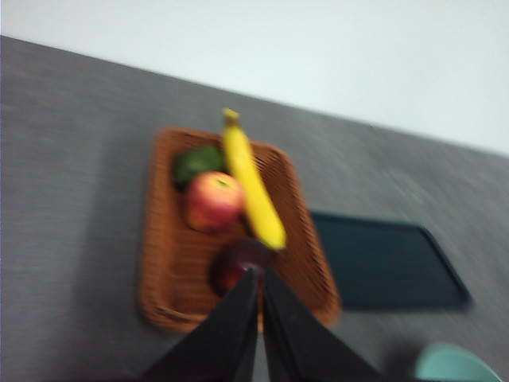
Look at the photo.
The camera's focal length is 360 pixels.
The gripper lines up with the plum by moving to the left.
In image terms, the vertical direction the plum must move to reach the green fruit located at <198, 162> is up.
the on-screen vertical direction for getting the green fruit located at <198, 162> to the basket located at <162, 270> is down
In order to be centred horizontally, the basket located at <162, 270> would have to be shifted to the right.
